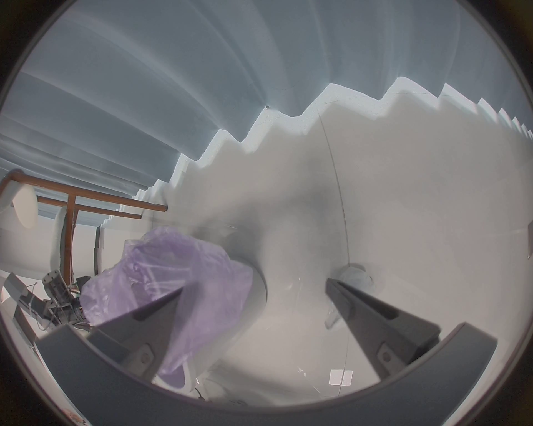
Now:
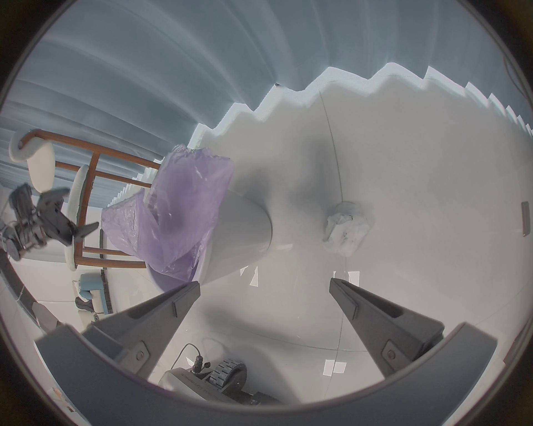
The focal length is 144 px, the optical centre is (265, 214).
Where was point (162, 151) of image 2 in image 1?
[145, 182]
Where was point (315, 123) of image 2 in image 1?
[315, 159]
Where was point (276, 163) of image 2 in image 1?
[269, 209]
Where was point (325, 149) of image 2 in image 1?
[328, 195]
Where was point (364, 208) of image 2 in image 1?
[373, 270]
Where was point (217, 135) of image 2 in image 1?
[202, 167]
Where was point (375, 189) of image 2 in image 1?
[388, 247]
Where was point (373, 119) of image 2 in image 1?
[385, 153]
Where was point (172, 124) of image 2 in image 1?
[152, 157]
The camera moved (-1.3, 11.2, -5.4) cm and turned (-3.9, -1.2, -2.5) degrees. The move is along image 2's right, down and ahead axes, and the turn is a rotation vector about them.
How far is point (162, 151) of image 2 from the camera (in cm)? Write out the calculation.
Match in image 1: (145, 182)
Lens distortion: too large to triangulate
Estimated depth ≈ 63.0 cm
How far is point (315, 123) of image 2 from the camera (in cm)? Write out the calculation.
Match in image 1: (315, 159)
Lens distortion: too large to triangulate
Estimated depth ≈ 35.1 cm
